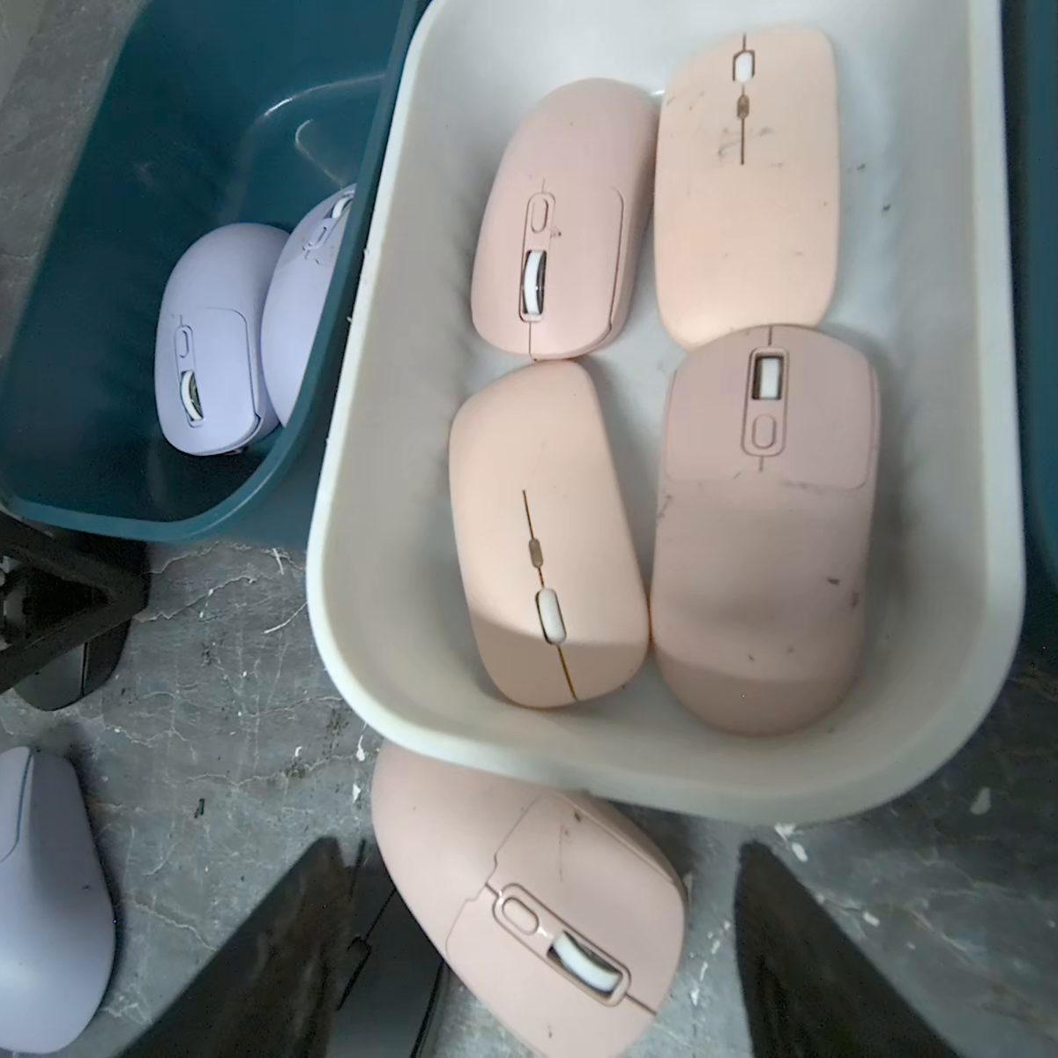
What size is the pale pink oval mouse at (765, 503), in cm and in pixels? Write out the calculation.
Actual span ≈ 10.3 cm
Edges: (747, 733), (780, 326)
Span in the image = √((780 − 747)² + (733 − 326)²) = 408 px
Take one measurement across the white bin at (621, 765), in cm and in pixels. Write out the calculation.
Actual span ≈ 15.9 cm
Edges: (336, 411), (1015, 411)
Span in the image = 1015 − 336 = 679 px
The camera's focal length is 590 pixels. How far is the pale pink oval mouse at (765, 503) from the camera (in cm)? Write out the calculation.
Depth = focal length × actual span ÷ span in the image = 590 × 10.3 ÷ 408 = 14.9 cm
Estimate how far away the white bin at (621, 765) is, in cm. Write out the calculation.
Depth = focal length × actual span ÷ span in the image = 590 × 15.9 ÷ 679 = 13.8 cm
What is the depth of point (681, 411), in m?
0.17
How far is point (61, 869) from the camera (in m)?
0.23
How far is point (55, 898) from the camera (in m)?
0.23
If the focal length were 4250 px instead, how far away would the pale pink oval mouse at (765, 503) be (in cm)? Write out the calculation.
Depth = focal length × actual span ÷ span in the image = 4250 × 10.3 ÷ 408 = 107.3 cm
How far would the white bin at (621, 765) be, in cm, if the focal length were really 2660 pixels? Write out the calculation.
Depth = focal length × actual span ÷ span in the image = 2660 × 15.9 ÷ 679 = 62.3 cm
